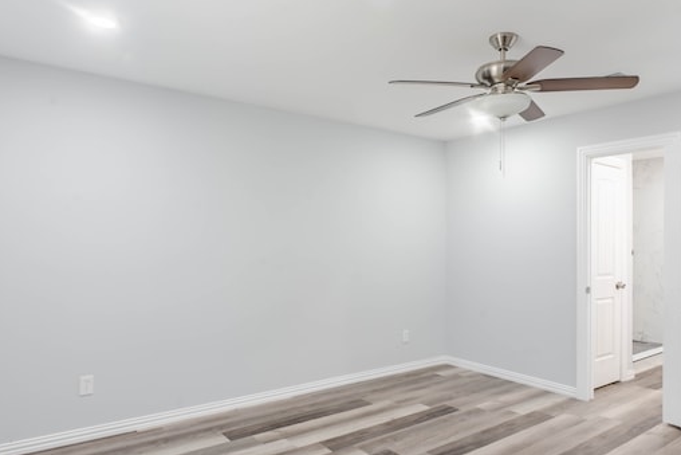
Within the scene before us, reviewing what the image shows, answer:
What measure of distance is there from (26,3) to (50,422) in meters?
2.54

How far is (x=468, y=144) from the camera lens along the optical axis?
522cm

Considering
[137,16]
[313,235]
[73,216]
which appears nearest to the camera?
[137,16]

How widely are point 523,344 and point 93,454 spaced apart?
3667 millimetres

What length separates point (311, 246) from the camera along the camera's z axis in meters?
4.49

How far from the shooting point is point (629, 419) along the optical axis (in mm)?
3570

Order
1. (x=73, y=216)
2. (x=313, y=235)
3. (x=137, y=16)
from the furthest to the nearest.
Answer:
(x=313, y=235) → (x=73, y=216) → (x=137, y=16)

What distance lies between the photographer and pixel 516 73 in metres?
2.45

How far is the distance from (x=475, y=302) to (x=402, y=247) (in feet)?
3.23

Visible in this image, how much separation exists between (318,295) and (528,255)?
2.06m

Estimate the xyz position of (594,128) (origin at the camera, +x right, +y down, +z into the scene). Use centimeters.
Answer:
(220, -86, 405)

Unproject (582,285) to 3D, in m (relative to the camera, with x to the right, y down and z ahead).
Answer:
(2.12, 0.50, 4.07)

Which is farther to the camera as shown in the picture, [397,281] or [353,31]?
[397,281]

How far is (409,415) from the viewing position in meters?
3.75

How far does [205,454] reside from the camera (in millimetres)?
3128

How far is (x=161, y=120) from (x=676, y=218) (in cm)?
392

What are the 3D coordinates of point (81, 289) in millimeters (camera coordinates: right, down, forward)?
(-1769, 425, 3414)

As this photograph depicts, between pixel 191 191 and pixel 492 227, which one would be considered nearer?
pixel 191 191

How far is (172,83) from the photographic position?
3688mm

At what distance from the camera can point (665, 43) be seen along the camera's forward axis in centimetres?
271

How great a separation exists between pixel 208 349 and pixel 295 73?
2.23 metres

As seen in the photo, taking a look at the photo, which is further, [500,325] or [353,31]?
[500,325]

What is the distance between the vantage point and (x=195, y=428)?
3.55 meters
